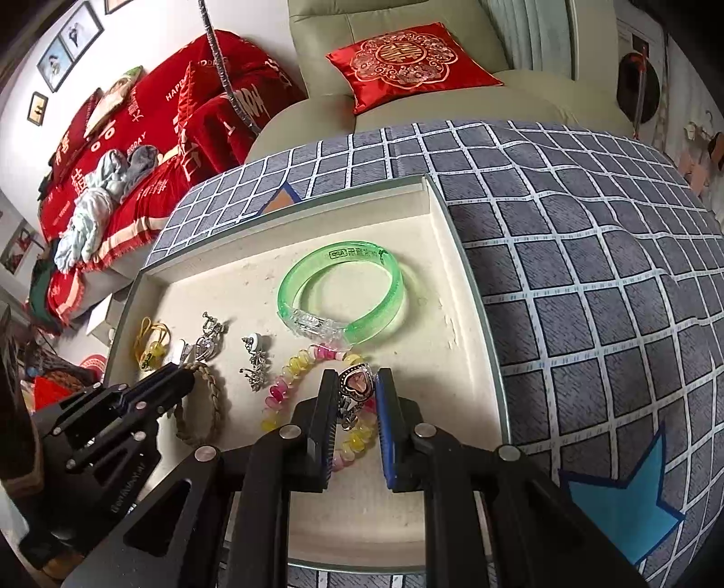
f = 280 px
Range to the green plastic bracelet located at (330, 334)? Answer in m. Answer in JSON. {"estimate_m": 0.14}
